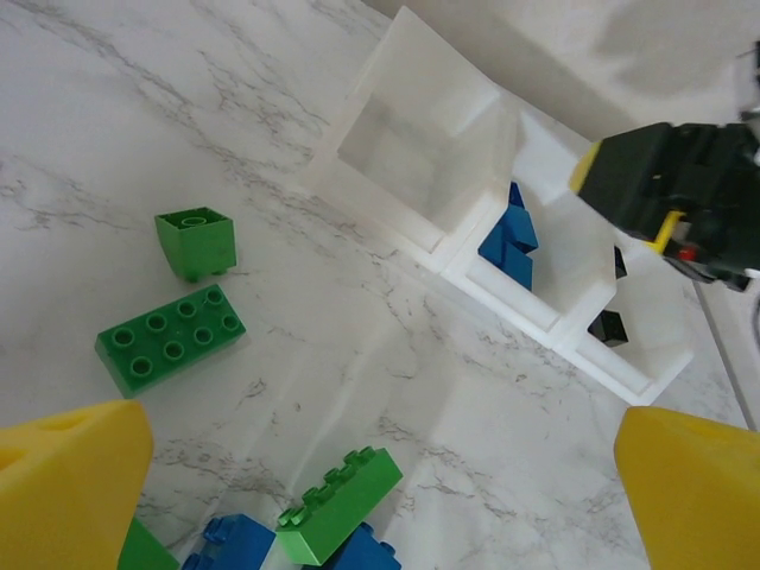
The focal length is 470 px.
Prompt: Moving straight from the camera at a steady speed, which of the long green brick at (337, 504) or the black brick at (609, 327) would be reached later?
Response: the black brick

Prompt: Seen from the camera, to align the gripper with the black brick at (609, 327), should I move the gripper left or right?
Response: right

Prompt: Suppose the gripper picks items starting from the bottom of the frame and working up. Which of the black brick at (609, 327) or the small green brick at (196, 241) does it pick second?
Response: the small green brick

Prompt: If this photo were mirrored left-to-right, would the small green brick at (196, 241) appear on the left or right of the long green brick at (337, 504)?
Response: right

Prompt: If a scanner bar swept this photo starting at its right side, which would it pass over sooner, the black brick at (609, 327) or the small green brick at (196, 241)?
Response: the black brick

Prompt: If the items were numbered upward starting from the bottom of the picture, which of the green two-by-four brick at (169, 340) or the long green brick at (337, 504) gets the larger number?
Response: the green two-by-four brick

